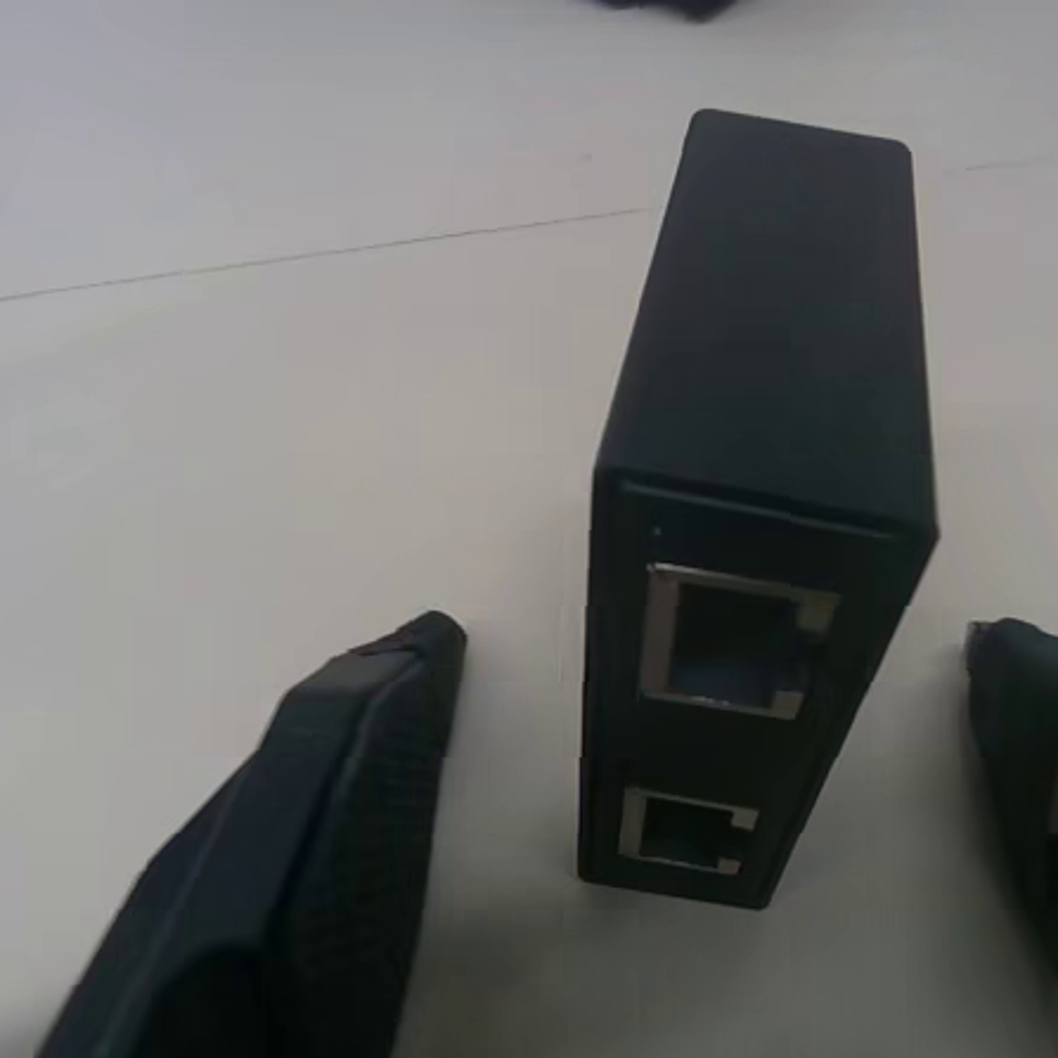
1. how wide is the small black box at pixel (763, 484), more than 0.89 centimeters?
yes
